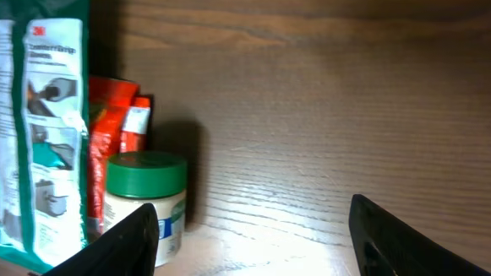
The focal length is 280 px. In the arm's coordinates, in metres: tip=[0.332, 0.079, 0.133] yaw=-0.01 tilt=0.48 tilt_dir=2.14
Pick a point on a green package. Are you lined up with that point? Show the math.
Green package: at (38, 69)
Where the gripper would land: (293, 158)
Offset right in the image ≈ -0.220 m
Offset up in the image ≈ 0.077 m
Image right, in the arm's axes = (cos(yaw), sin(yaw)) = (cos(-0.01), sin(-0.01)) = (1.000, -0.010)
Image up, in the arm's axes = (-sin(yaw), cos(yaw)) = (0.010, 1.000)
Move = offset right × image right + offset up × image up = -0.220 × (1.000, -0.010) + 0.077 × (0.010, 1.000) = (-0.219, 0.079) m
Goal = tip + move = (0.332, 0.079) + (-0.219, 0.079) = (0.113, 0.158) m
Length of the move = √((-0.219)² + 0.079²) = 0.233 m
Lined up (within 0.02 m)? 0.233 ≥ 0.02, so no
